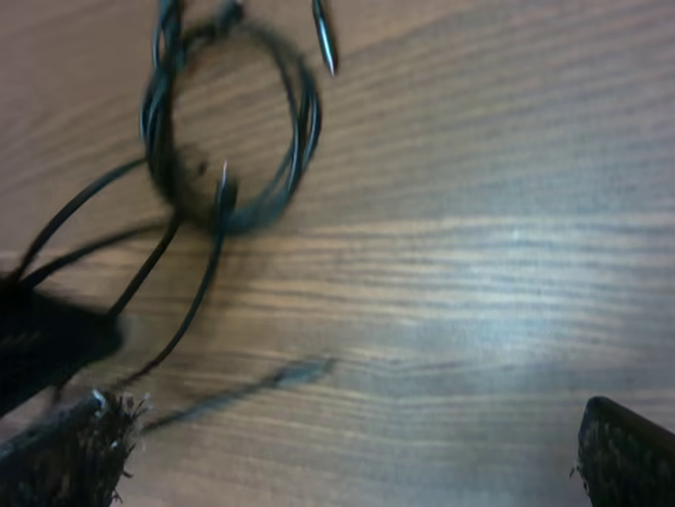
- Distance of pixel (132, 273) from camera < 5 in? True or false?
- False
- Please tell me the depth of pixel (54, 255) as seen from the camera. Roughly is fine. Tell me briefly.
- Measured from the camera, pixel (54, 255) is 14 in away.
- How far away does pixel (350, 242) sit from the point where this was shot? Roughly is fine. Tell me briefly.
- The distance between the lens and pixel (350, 242) is 10 in.
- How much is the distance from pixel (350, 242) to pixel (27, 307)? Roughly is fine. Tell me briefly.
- Going straight from pixel (350, 242) to pixel (27, 307) covers 6 in.
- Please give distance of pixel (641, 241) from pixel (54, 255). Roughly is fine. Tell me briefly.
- A straight line from pixel (641, 241) to pixel (54, 255) would be 15 in long.
